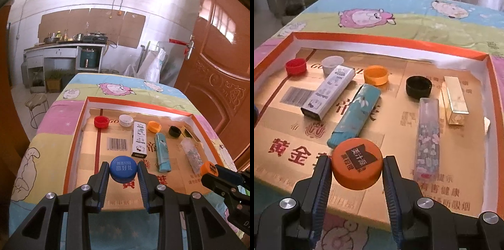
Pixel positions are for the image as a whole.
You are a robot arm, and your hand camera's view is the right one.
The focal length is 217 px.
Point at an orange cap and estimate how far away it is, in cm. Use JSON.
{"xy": [357, 163], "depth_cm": 11.7}
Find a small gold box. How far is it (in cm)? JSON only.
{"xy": [456, 99], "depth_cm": 20.4}
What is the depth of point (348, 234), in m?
0.150
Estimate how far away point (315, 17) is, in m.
0.451
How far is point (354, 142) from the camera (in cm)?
12.7
